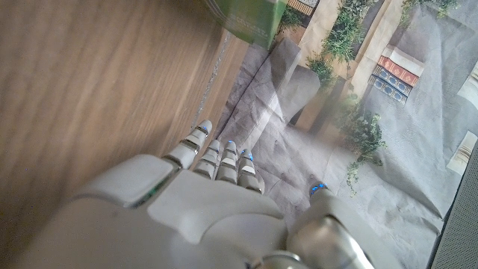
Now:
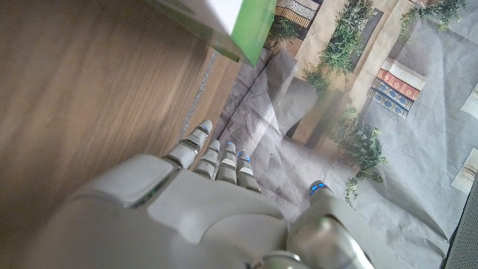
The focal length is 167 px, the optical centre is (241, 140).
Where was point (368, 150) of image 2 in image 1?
[369, 135]
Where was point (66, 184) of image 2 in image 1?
[118, 146]
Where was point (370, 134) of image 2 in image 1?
[371, 120]
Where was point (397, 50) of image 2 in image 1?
[397, 37]
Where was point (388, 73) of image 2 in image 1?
[388, 60]
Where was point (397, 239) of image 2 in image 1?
[395, 219]
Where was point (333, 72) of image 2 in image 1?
[335, 59]
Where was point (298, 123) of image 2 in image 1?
[301, 110]
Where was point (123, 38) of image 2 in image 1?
[166, 12]
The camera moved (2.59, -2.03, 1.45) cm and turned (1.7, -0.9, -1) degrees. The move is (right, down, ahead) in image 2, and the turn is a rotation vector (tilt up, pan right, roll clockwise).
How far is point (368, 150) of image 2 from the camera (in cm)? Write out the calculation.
Same point in image 1: (369, 135)
Lens distortion: small
With the camera's turn undone = (369, 135) rotated by (-1.7, 0.9, 1) degrees = (373, 142)
Shift in y = 142 - 150 = -8 px, too small to triangulate
Depth by eye ≈ 50.9 cm
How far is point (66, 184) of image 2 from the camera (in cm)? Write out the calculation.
Same point in image 1: (118, 146)
Lens distortion: small
With the camera's turn undone = (118, 146) rotated by (-1.7, 0.9, 1) degrees = (122, 149)
Shift in x = 122 - 66 = 56 px
Pixels from centre = 122 - 241 = -119 px
Depth = (focal length * move right - pixels from centre * move ahead) / shift = (167 * 2.59 - (-119) * 1.45) / 56 = (432.53 - (-172.55)) / 56 = 605.08 / 56 = 10.8 cm
